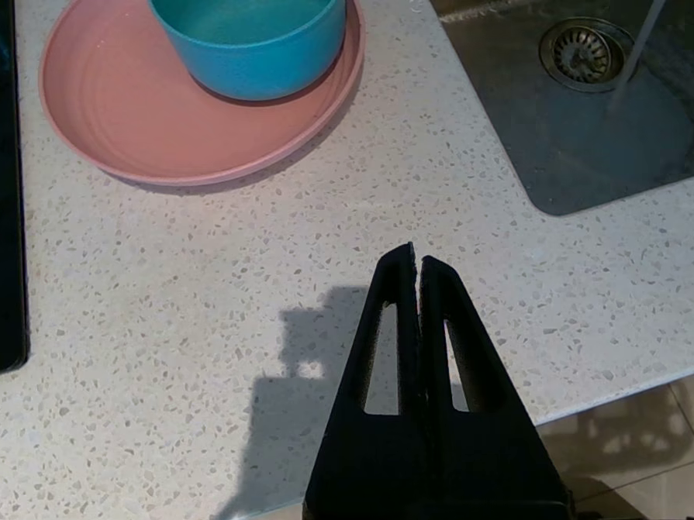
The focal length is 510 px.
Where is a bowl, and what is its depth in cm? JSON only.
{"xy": [257, 47], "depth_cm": 27.5}
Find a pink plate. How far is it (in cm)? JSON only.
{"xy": [167, 134], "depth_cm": 31.3}
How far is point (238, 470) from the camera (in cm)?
24.1
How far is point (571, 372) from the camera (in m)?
0.253
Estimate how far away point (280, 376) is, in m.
0.256
